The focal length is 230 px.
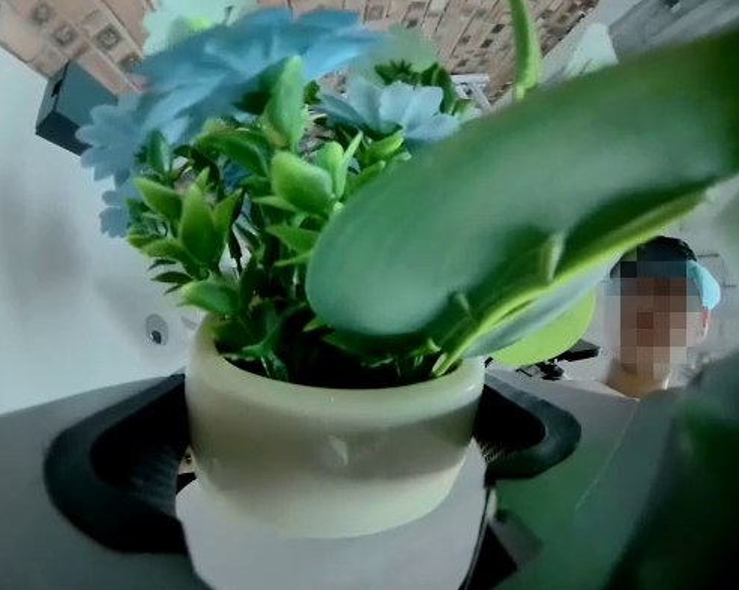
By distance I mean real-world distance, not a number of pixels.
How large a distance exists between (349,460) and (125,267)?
1.705ft

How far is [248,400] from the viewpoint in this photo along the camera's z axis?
0.068 meters

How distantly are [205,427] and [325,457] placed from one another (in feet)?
0.163

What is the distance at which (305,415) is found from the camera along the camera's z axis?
0.225 feet

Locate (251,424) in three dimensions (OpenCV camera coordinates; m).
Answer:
(-0.039, 0.046, 0.067)

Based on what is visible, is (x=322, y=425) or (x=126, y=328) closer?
(x=322, y=425)

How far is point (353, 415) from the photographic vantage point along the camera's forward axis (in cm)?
7.1

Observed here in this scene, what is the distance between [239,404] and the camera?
6.8 centimetres

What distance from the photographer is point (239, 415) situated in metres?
0.068

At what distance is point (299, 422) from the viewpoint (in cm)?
6.8

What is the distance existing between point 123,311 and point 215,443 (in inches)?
16.67

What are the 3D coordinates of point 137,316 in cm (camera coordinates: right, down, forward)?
(-43.4, 5.5, 30.2)

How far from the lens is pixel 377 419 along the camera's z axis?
7.3 centimetres

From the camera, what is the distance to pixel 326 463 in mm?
70

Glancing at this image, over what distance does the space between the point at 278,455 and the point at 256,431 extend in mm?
12

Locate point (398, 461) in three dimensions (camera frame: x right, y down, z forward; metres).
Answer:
(0.012, 0.062, 0.077)

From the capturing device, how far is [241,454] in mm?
69

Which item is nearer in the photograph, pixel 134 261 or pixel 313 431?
pixel 313 431

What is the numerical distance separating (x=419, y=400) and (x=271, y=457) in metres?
0.056

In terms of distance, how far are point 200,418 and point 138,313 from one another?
0.439 meters
